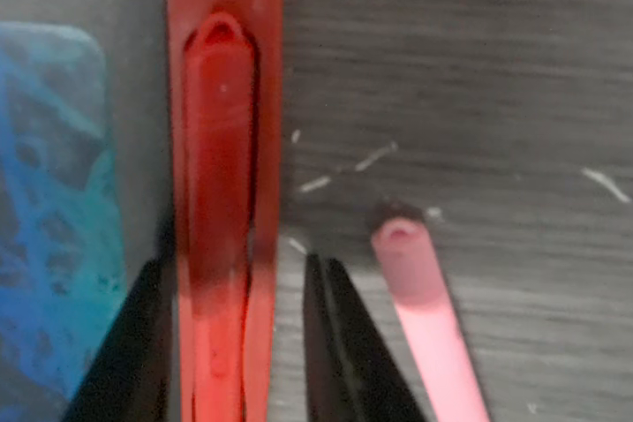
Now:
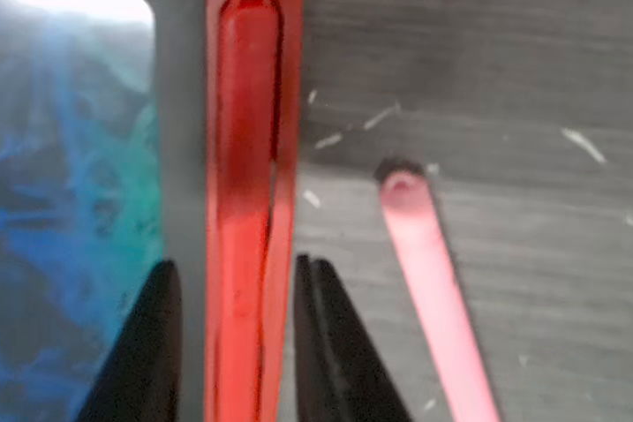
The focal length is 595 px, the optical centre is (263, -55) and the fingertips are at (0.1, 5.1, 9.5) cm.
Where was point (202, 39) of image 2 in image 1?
[165, 78]
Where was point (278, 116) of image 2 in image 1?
[256, 163]
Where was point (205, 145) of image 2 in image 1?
[172, 194]
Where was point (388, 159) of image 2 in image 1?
[383, 203]
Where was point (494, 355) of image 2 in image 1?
[500, 403]
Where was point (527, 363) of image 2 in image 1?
[536, 411]
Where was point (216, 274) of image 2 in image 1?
[190, 333]
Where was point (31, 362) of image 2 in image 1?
out of view
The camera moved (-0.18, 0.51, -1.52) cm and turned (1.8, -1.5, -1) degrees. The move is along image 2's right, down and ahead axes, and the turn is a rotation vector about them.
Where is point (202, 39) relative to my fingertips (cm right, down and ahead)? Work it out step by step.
In image 1: (165, 78)
Lens distortion: small
Without the rotation = (165, 78) rotated by (-1.8, 1.5, 1) degrees = (178, 96)
Parallax in y = 96 − 39 = 57 px
Pixels from centre = 96 − (-55) = 151 px
Depth = (focal length × move down − pixels from centre × move ahead) / parallax = (595 × 0.51 − 151 × (-1.52)) / 57 = (303.45 − (-229.52)) / 57 = 532.97 / 57 = 9.4 cm
Right of the camera = (x − centre x) × depth / focal length = (202 − 263) × 9.4 / 595 = -1.0 cm
Down from the camera = (y − centre y) × depth / focal length = (39 − (-55)) × 9.4 / 595 = 1.5 cm
From the fingertips = (right, down, depth) − fingertips = (-1.0, 1.5, 9.4) − (0.1, 5.1, 9.5) = (-1.1, -3.6, -0.1) cm
Between the fingers? no
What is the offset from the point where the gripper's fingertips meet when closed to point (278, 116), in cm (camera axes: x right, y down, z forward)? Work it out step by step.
In image 1: (256, 163)
Lens distortion: small
Without the rotation = (256, 163) rotated by (-1.8, 1.5, 1) degrees = (268, 184)
Parallax in y = 184 − 116 = 68 px
Pixels from centre = 184 − (-55) = 239 px
Depth = (focal length × move down − pixels from centre × move ahead) / parallax = (595 × 0.51 − 239 × (-1.52)) / 68 = (303.45 − (-363.28)) / 68 = 666.73 / 68 = 9.8 cm
Right of the camera ≈ 0.3 cm
Down from the camera ≈ 2.6 cm
From the fingertips = (right, down, depth) − fingertips = (0.3, 2.6, 9.8) − (0.1, 5.1, 9.5) = (0.2, -2.5, 0.3) cm
Between the fingers? no
